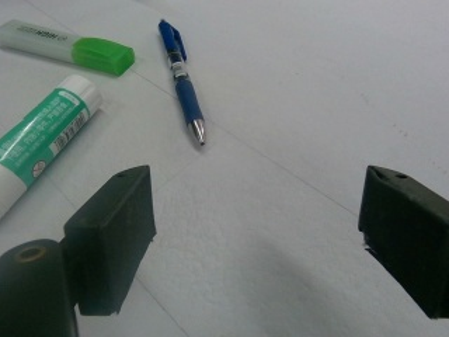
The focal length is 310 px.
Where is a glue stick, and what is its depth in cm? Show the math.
Location: (20, 143)
Edges: (5, 133), (41, 172)
Span in pixels = sqrt((41 - 5)**2 + (172 - 133)**2) = 53 px
Real span ~ 2.6 cm
Distance = focal length * real span / span in pixels = 310 * 2.6 / 53 = 15.2 cm
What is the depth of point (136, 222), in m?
0.084
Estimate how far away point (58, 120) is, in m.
0.166
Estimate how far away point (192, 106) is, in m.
0.189
